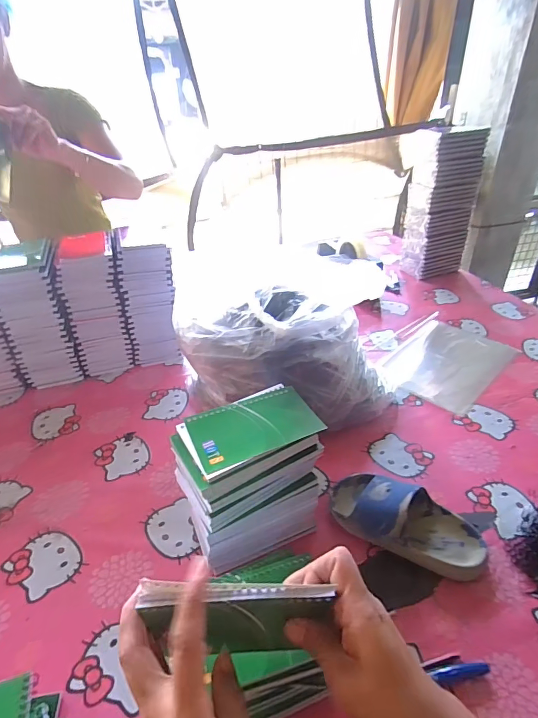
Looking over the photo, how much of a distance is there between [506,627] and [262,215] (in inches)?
68.65

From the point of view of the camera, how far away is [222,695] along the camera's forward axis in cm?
25.9

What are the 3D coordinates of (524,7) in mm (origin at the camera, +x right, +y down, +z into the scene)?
(937, -1292, 1526)

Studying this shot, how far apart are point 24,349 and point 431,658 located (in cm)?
72.1

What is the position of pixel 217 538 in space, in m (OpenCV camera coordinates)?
(-0.054, 0.186, 0.431)

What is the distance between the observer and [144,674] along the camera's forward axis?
0.249 meters

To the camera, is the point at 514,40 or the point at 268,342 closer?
the point at 268,342

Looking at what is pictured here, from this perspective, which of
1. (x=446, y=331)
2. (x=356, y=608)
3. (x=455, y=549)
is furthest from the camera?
(x=446, y=331)

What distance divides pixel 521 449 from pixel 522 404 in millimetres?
103

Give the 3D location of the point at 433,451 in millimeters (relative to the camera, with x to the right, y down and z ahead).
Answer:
(238, 134, 600)

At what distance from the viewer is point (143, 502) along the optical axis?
1.796 feet

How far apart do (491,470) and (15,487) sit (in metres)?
0.660

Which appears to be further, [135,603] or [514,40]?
[514,40]

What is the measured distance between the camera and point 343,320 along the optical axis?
0.605m

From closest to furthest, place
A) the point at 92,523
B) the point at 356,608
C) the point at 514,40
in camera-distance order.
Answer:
the point at 356,608, the point at 92,523, the point at 514,40

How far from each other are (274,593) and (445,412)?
1.600ft

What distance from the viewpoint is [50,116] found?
1.007 metres

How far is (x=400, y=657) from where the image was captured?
0.842 feet

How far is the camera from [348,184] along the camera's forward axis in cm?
193.1

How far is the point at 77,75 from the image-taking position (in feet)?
4.368

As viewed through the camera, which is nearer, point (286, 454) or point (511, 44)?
point (286, 454)

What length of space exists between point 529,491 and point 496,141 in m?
1.718

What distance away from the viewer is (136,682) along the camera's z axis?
247 mm
